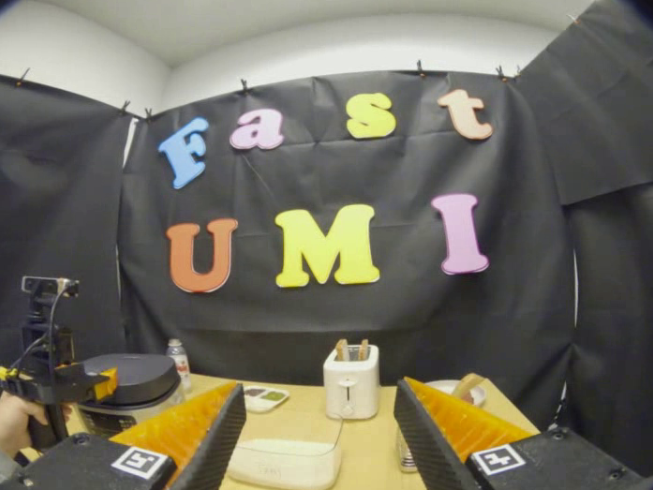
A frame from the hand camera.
Input: Is point (289, 57) set back farther from the camera than point (71, 184)?
Output: Yep
Input: Need to know if point (199, 66) is further from the camera than point (487, 297).
Output: Yep
Input: depth from camera for point (230, 215)
Use a full sentence.
Output: From the viewpoint of this photo, point (230, 215) is 1.101 m away.
Input: How far does the camera sit from point (542, 117)? Use a full sentence.
Output: Point (542, 117) is at a depth of 0.922 m.
